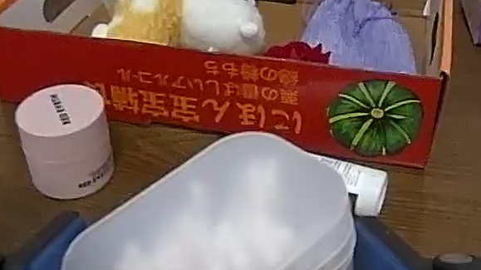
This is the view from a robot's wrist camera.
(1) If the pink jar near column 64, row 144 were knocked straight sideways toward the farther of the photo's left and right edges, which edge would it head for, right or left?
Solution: right
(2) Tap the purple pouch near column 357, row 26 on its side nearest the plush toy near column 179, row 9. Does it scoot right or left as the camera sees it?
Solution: right
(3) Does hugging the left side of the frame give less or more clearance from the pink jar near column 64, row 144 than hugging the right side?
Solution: less
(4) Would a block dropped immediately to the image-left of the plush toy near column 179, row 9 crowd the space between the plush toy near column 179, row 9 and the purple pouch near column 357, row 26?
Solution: no
